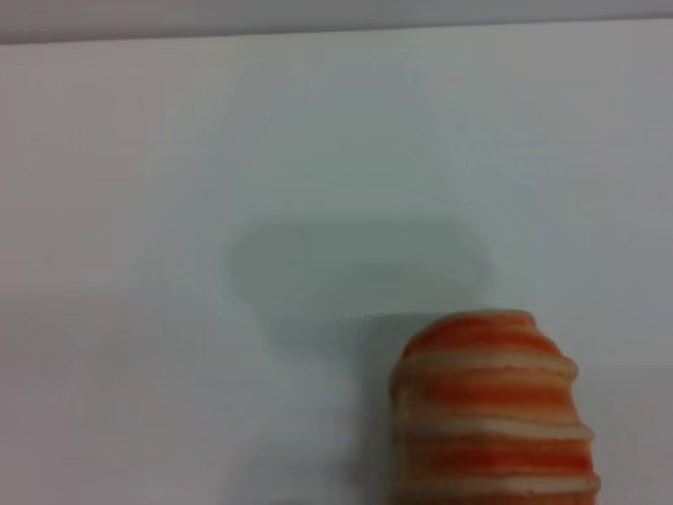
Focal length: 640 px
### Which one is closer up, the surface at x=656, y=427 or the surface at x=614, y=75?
The surface at x=656, y=427.

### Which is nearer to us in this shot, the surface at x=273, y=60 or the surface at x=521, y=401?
The surface at x=521, y=401.

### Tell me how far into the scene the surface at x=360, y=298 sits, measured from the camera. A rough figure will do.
Approximately 26 centimeters.

